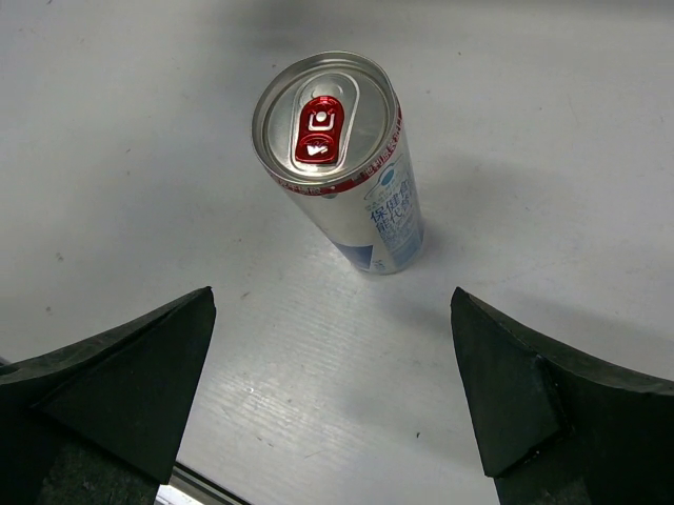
### How much farther away does pixel (101, 62) sit than pixel (338, 160)? (Unit: centimetres) Just the number.
23.9

### How much farther away does pixel (221, 228) sit than pixel (195, 366)? (Unit: centimetres) Just the number.
16.1

### How much farther away does pixel (186, 159) sit than pixel (136, 380)? (Unit: centimetres) Just the number.
22.1

### How far off is pixel (452, 193) from whoever took this picture? (Unit: centimetres) Just the number.
26.0

